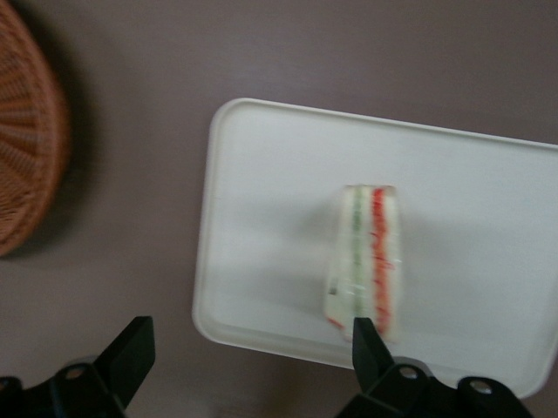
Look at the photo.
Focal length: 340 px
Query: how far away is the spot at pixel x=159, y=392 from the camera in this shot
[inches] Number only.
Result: 16.4
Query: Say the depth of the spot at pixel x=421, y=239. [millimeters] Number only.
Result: 338
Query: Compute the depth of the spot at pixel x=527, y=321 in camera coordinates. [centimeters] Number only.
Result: 34.4
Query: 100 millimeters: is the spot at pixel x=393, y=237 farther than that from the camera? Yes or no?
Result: Yes
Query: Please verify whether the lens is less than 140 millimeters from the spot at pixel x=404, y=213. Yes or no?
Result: No
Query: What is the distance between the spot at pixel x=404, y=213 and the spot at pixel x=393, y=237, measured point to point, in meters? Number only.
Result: 0.041
